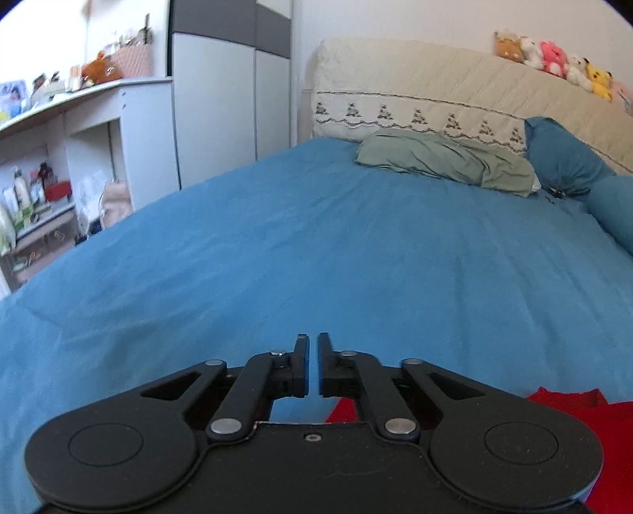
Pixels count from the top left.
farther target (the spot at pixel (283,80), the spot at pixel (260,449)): the spot at pixel (283,80)
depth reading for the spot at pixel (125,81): 0.470 m
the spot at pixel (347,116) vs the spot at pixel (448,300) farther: the spot at pixel (347,116)
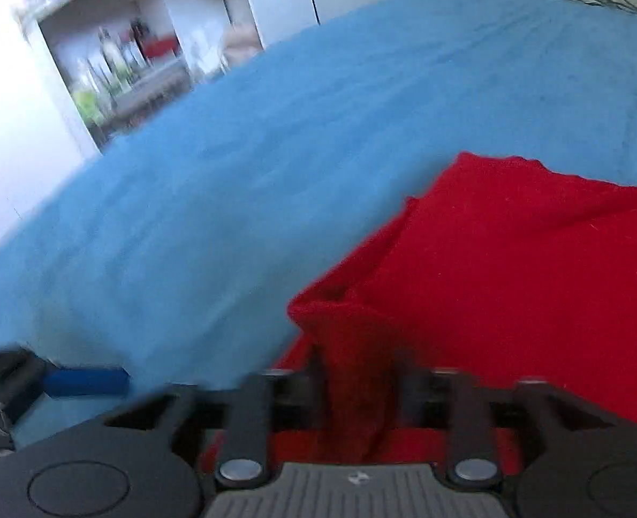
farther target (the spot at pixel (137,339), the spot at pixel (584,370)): the spot at pixel (137,339)
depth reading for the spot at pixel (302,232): 0.278 m
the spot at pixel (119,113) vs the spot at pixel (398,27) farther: the spot at pixel (119,113)
